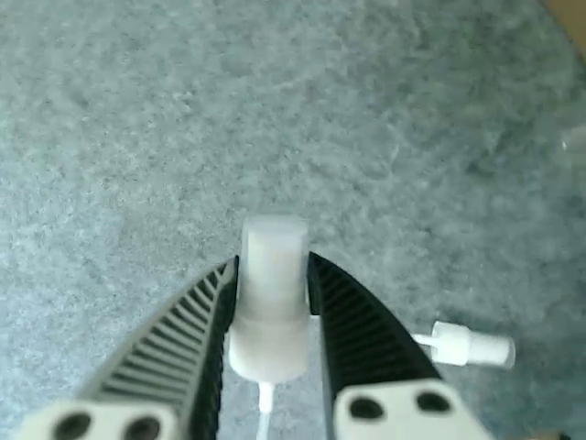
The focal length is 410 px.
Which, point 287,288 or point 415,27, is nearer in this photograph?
point 287,288

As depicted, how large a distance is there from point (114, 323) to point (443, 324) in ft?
0.761

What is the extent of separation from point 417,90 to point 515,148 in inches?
2.50

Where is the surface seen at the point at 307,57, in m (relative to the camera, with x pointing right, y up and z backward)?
(0.009, 0.102, -0.256)

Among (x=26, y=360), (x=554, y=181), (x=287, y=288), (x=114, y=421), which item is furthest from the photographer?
(x=26, y=360)

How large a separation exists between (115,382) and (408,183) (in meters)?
0.202

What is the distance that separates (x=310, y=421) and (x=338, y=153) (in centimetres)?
17.7

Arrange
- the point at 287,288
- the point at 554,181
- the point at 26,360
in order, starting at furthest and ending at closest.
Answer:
the point at 26,360 > the point at 554,181 > the point at 287,288

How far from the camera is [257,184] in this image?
0.272 m

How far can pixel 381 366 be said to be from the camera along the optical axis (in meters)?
0.088

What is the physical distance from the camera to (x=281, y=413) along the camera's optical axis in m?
0.281

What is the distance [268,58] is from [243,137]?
5.2cm

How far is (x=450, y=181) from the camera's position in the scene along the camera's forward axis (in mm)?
241

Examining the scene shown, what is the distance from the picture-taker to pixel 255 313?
12.4cm

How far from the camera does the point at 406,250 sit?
0.251m

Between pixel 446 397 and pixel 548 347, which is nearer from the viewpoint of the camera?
pixel 446 397

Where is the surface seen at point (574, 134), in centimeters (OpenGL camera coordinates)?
(15.1, 4.7, -22.1)

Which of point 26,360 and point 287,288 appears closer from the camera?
point 287,288

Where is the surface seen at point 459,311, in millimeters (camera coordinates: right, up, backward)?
(99, -52, -246)

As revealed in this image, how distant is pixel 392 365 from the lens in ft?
0.288

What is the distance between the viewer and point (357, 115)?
252 millimetres

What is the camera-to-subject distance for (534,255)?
233mm

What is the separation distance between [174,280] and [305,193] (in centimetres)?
11.4
